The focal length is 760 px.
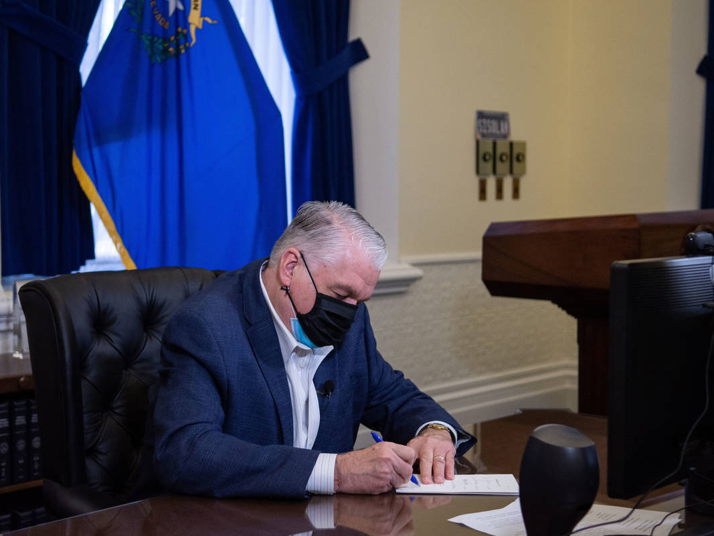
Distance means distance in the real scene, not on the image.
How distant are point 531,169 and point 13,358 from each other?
317 cm

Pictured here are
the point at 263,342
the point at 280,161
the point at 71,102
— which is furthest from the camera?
the point at 280,161

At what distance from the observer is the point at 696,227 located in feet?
7.89

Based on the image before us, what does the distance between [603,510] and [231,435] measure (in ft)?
2.33

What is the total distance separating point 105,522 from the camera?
1.21m

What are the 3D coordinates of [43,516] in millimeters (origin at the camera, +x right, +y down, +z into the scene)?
(-1069, 846, 2577)

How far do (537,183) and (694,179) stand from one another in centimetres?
89

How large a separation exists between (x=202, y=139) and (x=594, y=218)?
5.93ft

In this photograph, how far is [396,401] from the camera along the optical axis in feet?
6.22

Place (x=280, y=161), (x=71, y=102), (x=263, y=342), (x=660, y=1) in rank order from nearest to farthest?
(x=263, y=342) < (x=71, y=102) < (x=280, y=161) < (x=660, y=1)

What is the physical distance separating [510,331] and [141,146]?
2.51m

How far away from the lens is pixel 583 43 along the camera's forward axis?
4729 mm

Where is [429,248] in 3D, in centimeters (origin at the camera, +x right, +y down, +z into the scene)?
(40, -11, 423)

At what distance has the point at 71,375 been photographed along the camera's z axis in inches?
63.6

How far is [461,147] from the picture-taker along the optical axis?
14.2ft

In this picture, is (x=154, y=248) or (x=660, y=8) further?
(x=660, y=8)

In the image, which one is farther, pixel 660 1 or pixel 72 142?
pixel 660 1

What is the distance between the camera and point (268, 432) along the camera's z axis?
1590 mm

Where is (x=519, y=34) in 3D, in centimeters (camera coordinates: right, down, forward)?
(97, -140, 458)

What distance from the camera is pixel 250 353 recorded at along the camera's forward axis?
5.25ft

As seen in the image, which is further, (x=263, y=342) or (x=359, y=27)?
(x=359, y=27)

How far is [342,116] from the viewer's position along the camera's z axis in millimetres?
3788

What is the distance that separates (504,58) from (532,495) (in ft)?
12.7
